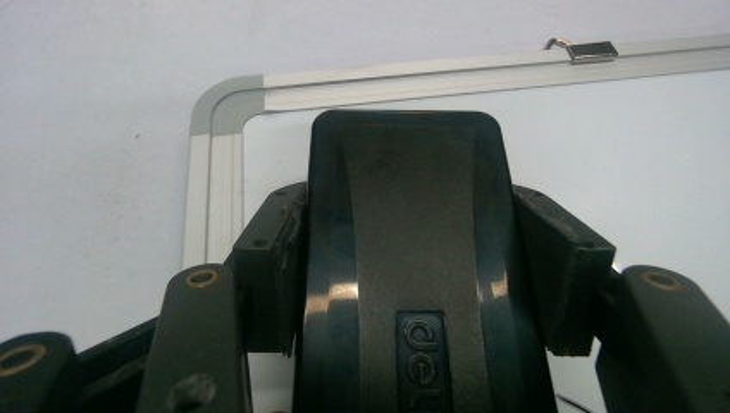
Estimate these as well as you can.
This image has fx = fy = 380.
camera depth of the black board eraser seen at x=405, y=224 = 8 centimeters
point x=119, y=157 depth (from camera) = 14 centimeters
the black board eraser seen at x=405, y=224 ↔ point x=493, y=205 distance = 2 centimeters
